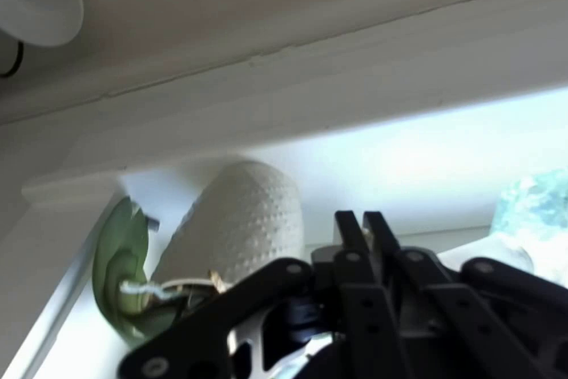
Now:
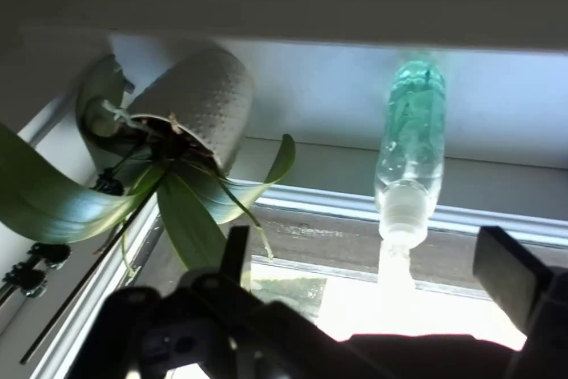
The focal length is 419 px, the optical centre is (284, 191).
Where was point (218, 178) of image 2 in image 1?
hidden
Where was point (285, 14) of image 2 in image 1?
[313, 99]
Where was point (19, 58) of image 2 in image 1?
[26, 225]
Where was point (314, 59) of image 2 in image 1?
[366, 144]
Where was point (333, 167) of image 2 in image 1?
hidden
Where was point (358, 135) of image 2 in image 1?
[438, 215]
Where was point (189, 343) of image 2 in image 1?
on the gripper
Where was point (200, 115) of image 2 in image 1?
[250, 261]
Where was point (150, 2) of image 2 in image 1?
[158, 124]
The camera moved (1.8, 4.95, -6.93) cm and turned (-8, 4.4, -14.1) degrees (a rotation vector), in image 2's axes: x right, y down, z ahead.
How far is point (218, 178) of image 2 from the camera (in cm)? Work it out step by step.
Same point in image 1: hidden, so can't triangulate
Depth ≈ 28.1 cm
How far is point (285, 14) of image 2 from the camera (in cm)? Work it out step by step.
Same point in image 1: (313, 99)
Lens distortion: small
With the camera's turn undone = (313, 99) rotated by (8, -4.4, 14.1) degrees = (311, 43)
Parallax in y = 43 - 14 = 29 px
Pixels from centre = 43 - 191 = -148 px
Depth = (focal length * move down - pixels from centre * move ahead) / parallax = (419 * 4.95 - (-148) * (-6.93)) / 29 = (2074.05 - 1025.64) / 29 = 1048.41 / 29 = 36.2 cm
